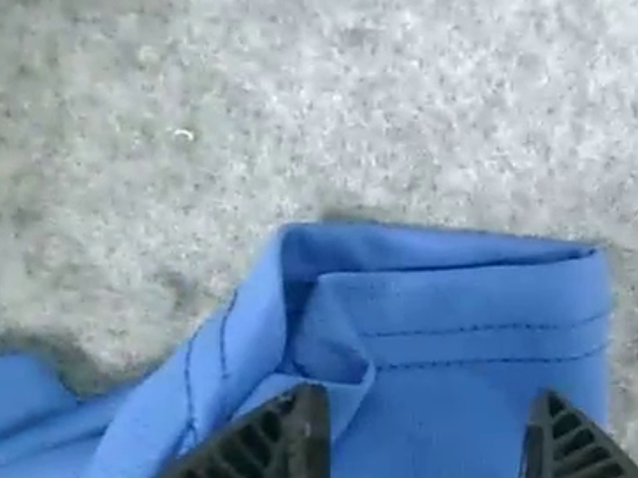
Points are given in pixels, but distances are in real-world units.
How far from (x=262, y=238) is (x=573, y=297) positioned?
0.195 ft

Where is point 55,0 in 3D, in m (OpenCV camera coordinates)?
(-0.046, -0.042, 0.148)

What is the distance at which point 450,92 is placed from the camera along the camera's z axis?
0.487 ft

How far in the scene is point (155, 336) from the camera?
0.155m

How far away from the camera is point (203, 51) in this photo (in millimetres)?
149

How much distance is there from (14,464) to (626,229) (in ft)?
0.388

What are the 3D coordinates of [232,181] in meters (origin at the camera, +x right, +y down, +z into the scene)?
(-0.016, -0.011, 0.152)

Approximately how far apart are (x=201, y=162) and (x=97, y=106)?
0.82 inches

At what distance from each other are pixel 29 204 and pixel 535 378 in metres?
0.099

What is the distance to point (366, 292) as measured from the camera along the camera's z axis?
13.9 cm

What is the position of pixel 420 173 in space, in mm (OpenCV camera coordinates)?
(19, -13, 150)

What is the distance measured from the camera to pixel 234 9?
5.81 inches

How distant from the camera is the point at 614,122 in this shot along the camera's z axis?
0.148 meters

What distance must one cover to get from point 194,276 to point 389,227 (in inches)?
1.53

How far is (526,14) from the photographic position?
0.146 metres

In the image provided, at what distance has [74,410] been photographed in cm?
14.3

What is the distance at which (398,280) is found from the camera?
139mm

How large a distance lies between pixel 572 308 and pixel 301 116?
6.1cm
